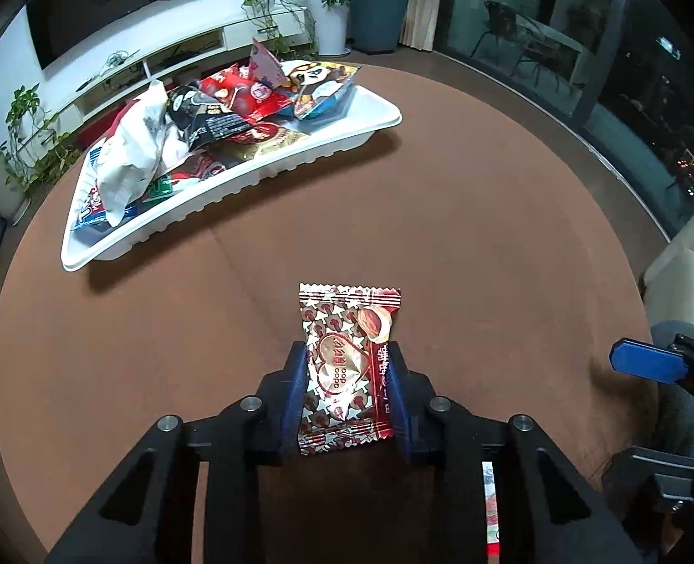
(1) How far apart, point to point, are the point at (460, 156) and the point at (223, 330)?
1. 0.207 m
2. 0.385 m
3. 0.715 m
Solution: 1.
(2) Camera-to-point at (558, 387) range?
1. 0.063 m
2. 0.109 m
Solution: 2.
(3) how far between the point at (558, 387) and the point at (538, 135)
1. 0.841 m
2. 1.661 m
Solution: 2.
(4) How far away from the viewer does the point at (538, 135) sit?
1. 3.591 m
2. 1.674 m
3. 1.143 m
4. 2.452 m
Solution: 3.
(5) Depth reading at the point at (476, 162)?
1. 0.127 m
2. 0.194 m
Solution: 2.
(6) which one is more distant the point at (395, 157) or the point at (482, 428)
1. the point at (395, 157)
2. the point at (482, 428)
Solution: 1.
(7) In terms of distance to the camera, which is greater: the point at (460, 156) or the point at (223, 330)?
1. the point at (223, 330)
2. the point at (460, 156)
Solution: 2.
